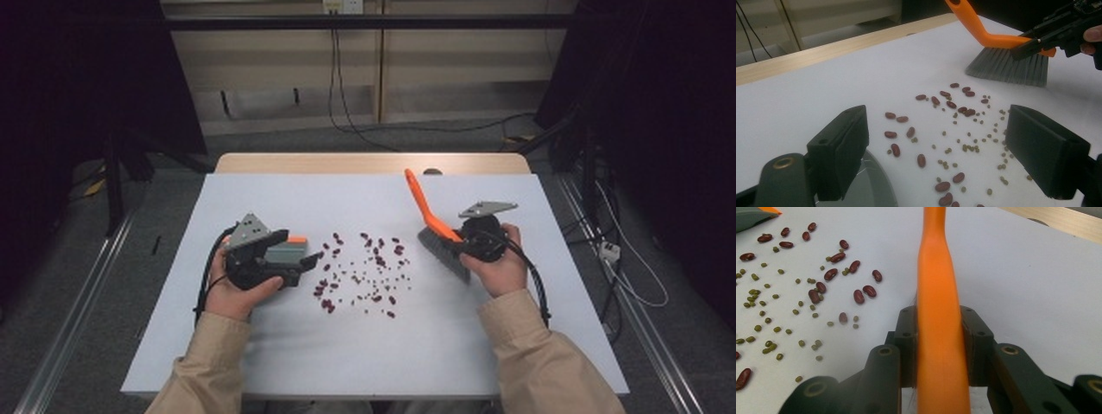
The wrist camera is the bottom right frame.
Could you estimate how much farther the spot at (818, 356) is from the camera than the handle near (939, 314) in cm? A rough figure will do. Answer in a sentence. -> The spot at (818, 356) is farther from the camera than the handle near (939, 314) by 6 cm.
If you stretched a string from the spot at (818, 356) straight to the handle near (939, 314), how long would it be in cm? A rough figure will do. Answer in a sentence. -> A string stretched from the spot at (818, 356) to the handle near (939, 314) would measure 12 cm.
What's the camera depth reading for the spot at (851, 259) in cm? A rough figure will do. Answer in a sentence. -> The spot at (851, 259) sits 21 cm from the camera.
Tell me how far into the scene the spot at (914, 369) sits, measured from the camera. Give it in cm. A rough figure will do. Answer in a sentence. -> The distance from the camera to the spot at (914, 369) is 8 cm.
Between the spot at (899, 221) and the spot at (1042, 350), what's closest to the camera? Answer in a sentence. -> Out of the spot at (899, 221) and the spot at (1042, 350), closest to the camera is the spot at (1042, 350).
